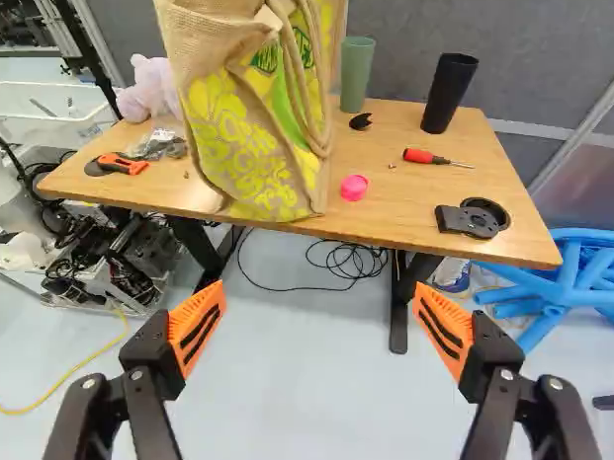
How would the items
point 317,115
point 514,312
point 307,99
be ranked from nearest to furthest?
point 307,99
point 317,115
point 514,312

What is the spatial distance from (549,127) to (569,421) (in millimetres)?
1057

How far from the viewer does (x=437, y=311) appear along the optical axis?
0.10m

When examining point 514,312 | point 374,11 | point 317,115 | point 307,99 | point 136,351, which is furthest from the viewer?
point 514,312

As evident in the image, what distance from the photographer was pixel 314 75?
48.4 cm

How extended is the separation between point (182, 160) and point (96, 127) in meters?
0.37

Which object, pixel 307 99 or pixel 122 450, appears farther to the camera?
pixel 122 450

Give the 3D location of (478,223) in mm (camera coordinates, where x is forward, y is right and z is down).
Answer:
(427, 321, -12)

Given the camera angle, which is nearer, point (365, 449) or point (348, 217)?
point (348, 217)

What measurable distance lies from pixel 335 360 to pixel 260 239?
2.207 feet

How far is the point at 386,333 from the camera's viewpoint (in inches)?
35.85

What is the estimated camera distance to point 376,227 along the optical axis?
17.45 inches

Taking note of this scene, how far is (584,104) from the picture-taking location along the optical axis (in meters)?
0.65

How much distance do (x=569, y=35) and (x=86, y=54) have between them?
1.24 m

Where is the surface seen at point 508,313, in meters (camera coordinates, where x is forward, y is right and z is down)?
(0.970, 0.884, 0.366)

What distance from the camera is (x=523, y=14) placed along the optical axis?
55.3 cm

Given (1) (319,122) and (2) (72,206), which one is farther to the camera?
(2) (72,206)

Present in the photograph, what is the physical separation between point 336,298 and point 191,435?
67.2cm

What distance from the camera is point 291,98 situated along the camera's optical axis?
1.357 ft

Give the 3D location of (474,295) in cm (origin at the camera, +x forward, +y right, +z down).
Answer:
(104.7, 77.8, 30.6)

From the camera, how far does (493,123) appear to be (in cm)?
76.5

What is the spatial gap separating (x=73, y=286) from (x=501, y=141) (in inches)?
63.11

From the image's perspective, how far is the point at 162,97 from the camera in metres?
0.64
